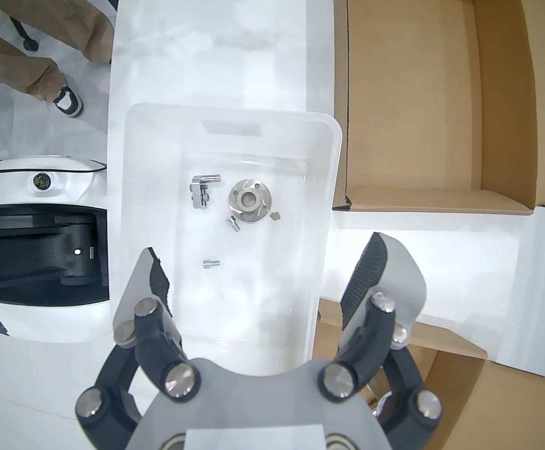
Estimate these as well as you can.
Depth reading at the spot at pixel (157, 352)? 0.066m
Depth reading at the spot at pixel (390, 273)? 0.082m
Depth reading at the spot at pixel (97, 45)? 0.701m
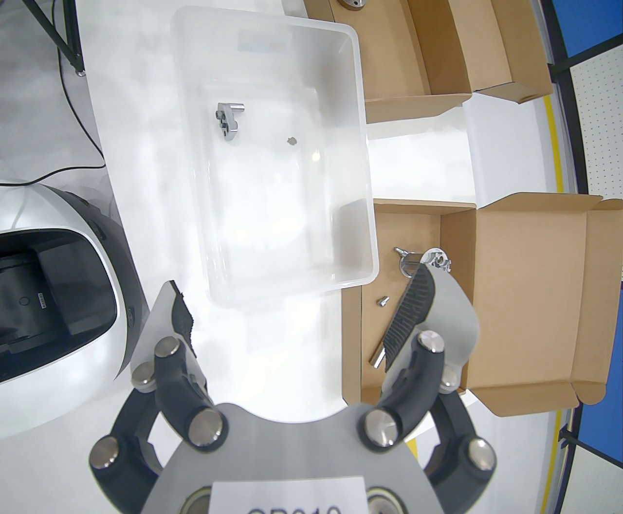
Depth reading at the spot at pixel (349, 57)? 0.254m
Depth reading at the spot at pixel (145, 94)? 0.283m
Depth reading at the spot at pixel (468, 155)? 0.439m
